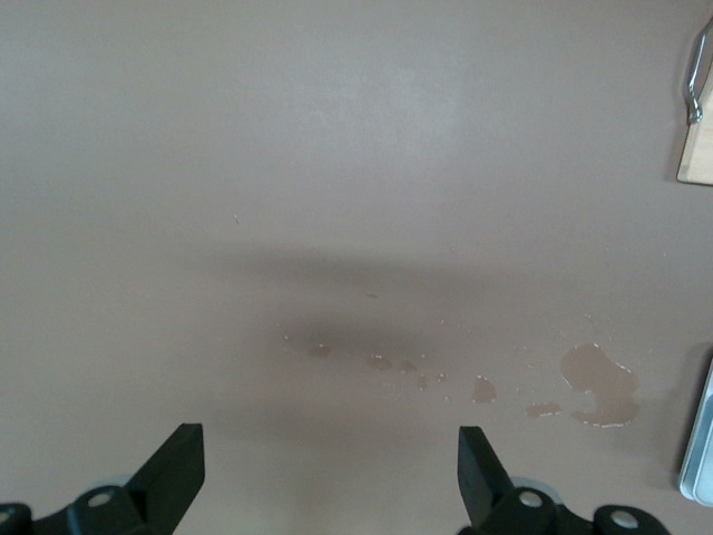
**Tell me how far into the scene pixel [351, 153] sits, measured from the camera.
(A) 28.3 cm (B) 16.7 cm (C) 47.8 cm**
C

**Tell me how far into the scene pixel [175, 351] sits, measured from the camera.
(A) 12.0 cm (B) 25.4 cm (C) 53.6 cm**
C

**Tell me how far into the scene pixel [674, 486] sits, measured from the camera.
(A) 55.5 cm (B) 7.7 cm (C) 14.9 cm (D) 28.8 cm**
A

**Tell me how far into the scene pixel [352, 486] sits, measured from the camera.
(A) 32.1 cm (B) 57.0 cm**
B

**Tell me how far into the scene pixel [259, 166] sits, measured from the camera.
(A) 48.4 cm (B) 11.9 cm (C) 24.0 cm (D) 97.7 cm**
A

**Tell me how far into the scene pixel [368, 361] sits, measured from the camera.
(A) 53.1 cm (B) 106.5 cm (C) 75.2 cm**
A

